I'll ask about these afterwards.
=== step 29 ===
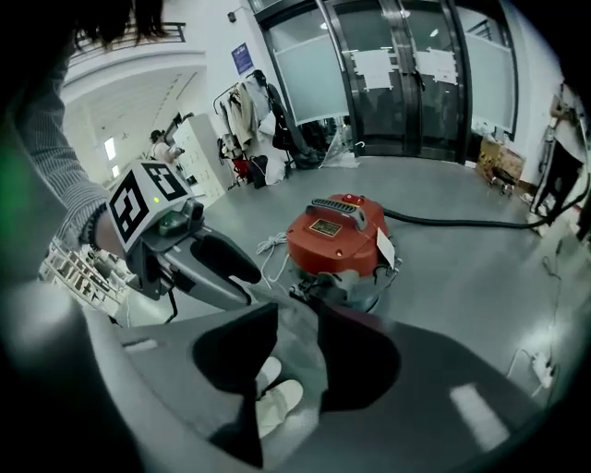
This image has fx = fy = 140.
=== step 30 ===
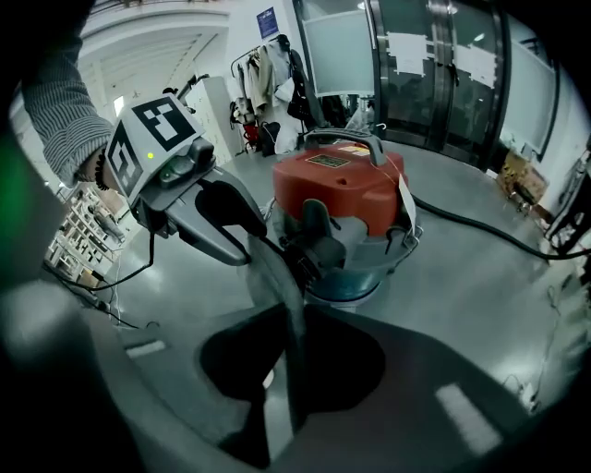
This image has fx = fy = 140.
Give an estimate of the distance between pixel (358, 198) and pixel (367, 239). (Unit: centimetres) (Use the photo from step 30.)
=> Around 6.3 cm.
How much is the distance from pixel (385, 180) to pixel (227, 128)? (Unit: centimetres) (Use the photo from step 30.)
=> Around 307.1 cm.
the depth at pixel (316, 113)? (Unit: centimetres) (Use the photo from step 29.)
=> Around 170.1 cm.
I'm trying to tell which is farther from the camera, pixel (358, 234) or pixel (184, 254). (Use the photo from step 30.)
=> Pixel (184, 254).
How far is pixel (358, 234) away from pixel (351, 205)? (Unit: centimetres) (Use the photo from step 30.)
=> Around 4.2 cm.
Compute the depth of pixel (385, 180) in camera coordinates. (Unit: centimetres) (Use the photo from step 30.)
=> Around 14.9 cm.
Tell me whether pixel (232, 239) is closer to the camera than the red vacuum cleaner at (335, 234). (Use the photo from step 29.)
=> No.
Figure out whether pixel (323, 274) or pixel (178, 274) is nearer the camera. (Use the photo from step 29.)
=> Pixel (178, 274).
